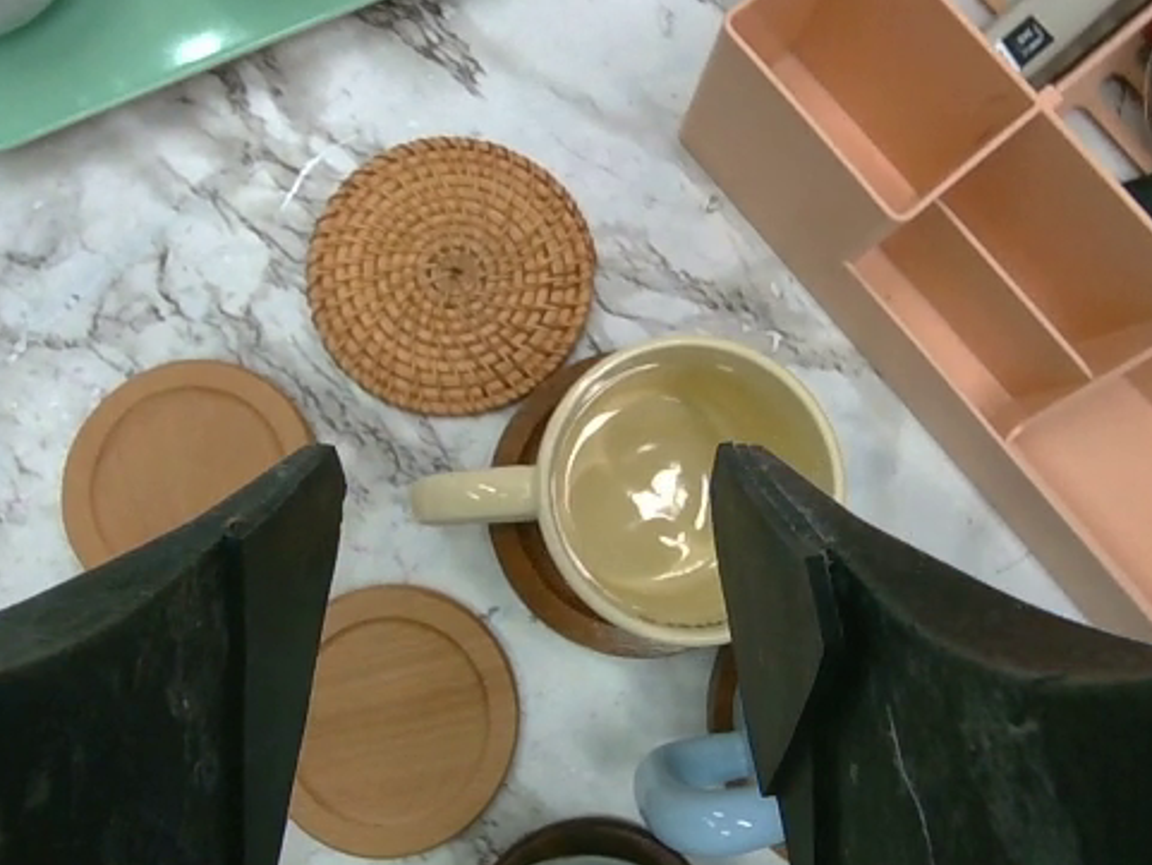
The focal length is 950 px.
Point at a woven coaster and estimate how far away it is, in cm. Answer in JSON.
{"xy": [451, 250], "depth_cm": 35.5}
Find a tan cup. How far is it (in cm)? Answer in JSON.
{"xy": [616, 490], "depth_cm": 33.5}
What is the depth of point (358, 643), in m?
0.327
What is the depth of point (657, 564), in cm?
33.2
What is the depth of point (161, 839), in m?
0.080
